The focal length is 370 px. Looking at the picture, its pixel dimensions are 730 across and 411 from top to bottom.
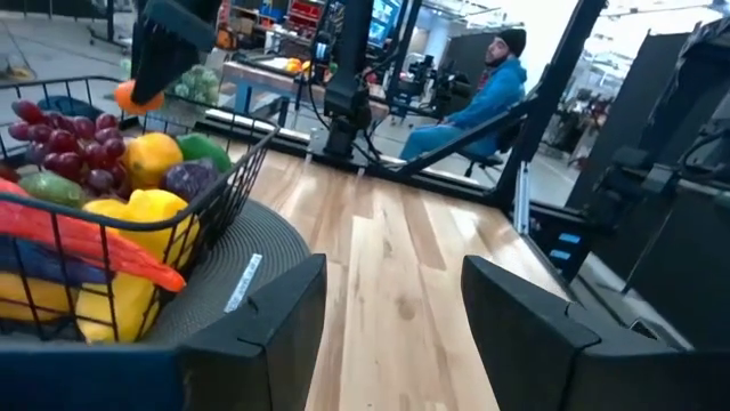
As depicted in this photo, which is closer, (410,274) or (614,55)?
(410,274)

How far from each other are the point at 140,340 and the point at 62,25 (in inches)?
258.08

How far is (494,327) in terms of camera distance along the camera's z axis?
0.281 feet

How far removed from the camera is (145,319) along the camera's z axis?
256mm

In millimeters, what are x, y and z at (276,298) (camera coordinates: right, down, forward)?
(-19, 18, 76)

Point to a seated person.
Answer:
(479,97)

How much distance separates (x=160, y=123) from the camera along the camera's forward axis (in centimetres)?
62.2

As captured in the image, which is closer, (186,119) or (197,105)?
(197,105)

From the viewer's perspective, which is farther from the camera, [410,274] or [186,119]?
[186,119]

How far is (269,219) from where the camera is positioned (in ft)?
1.58

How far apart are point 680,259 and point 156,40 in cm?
299.4

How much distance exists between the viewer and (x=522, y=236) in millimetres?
677

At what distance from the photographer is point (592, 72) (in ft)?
15.05

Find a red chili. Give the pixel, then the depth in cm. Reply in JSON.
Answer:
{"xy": [79, 242], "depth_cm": 20.6}

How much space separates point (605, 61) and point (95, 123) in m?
5.48

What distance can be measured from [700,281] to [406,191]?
2.42m

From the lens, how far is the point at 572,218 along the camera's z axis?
80.7 centimetres

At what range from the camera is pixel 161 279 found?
21.4 centimetres

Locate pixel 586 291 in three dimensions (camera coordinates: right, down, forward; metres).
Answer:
(1.477, 0.558, 2.471)
